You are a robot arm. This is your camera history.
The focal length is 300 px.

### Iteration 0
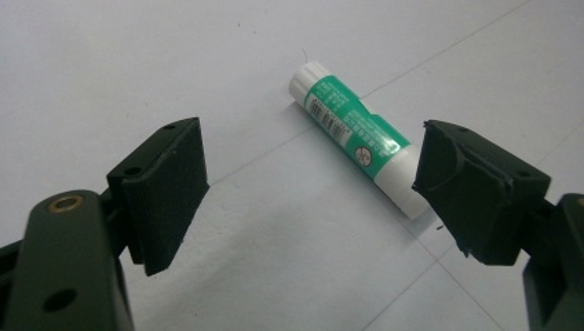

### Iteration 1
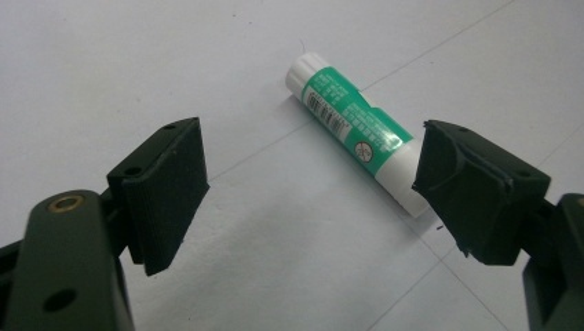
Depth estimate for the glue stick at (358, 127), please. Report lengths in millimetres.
135
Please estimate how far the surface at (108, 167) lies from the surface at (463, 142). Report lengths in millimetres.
152
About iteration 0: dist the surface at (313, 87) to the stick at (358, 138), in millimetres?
38
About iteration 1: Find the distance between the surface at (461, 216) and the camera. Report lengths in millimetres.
83
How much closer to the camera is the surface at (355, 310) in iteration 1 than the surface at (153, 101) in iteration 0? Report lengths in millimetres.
58
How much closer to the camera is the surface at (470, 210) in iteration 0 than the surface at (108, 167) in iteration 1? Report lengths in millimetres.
66
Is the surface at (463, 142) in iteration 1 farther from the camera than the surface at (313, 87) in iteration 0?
No.
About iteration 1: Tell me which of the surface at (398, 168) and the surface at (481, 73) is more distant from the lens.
surface at (481, 73)
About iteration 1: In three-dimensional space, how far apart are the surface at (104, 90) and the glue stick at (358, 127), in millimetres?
145
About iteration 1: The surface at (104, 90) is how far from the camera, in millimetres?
171
